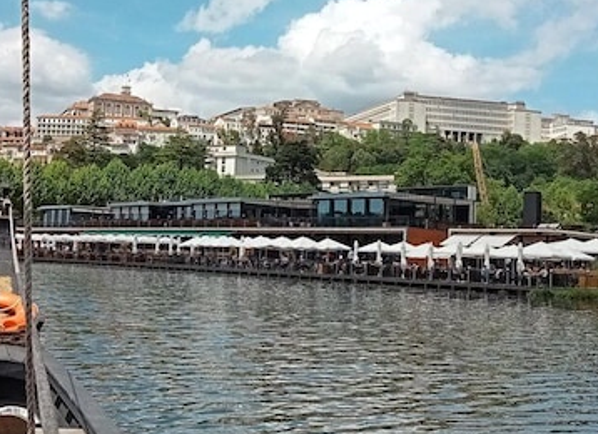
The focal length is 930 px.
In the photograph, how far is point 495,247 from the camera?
48.6 m

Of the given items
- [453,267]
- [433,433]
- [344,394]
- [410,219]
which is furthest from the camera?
[410,219]

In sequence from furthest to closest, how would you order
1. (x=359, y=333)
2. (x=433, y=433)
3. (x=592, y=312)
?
(x=592, y=312) → (x=359, y=333) → (x=433, y=433)

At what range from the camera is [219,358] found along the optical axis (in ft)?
66.9

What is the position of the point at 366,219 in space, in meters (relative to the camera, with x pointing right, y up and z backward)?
(4.73, -0.13, -65.84)

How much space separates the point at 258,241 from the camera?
2268 inches

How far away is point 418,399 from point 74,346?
30.3 ft

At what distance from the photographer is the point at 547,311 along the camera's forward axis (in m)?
35.6

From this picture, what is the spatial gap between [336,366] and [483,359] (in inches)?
147

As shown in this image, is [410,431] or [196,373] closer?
[410,431]

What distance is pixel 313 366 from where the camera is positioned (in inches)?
771

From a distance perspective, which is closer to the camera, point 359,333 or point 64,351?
point 64,351

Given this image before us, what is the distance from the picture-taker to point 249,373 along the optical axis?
18.4 meters

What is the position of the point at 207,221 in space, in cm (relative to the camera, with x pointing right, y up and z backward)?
(-781, -32, -7908)

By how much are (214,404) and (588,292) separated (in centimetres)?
2847

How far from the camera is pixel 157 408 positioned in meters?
14.5

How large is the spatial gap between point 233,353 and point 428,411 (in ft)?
23.6

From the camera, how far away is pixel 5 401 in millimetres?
8812

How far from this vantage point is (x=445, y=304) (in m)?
38.3

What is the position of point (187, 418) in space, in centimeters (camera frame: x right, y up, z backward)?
(-165, -295, -1388)

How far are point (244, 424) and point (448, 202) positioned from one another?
55.1 meters

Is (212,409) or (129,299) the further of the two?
(129,299)

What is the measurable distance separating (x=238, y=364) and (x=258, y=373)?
108 cm
